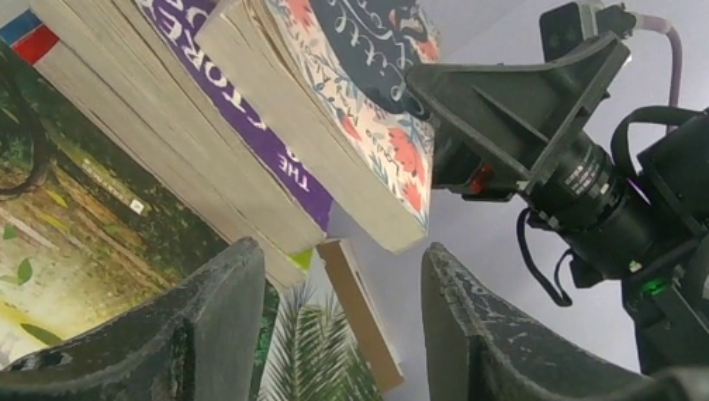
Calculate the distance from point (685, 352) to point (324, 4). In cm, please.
That's roughly 29.0 centimeters.

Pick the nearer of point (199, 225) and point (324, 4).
Point (199, 225) is closest.

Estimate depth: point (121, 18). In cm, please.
Roughly 19.4 centimeters.

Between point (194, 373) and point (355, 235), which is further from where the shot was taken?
Point (355, 235) sits farther back.

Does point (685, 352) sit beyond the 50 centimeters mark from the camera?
nope

